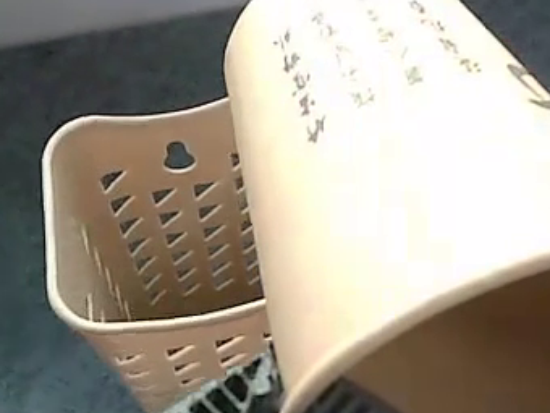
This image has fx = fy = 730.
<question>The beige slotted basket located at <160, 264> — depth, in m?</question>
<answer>It's 0.321m away.</answer>
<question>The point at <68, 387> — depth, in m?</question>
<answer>Approximately 0.359m.</answer>
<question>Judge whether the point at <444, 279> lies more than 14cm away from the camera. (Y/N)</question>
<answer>N.</answer>
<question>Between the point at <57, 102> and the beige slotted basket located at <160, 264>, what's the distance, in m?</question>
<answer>Just about 0.183m.</answer>
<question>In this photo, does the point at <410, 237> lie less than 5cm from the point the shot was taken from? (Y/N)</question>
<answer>N.</answer>
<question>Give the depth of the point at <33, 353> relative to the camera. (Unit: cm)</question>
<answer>Somewhere near 37.0cm.</answer>
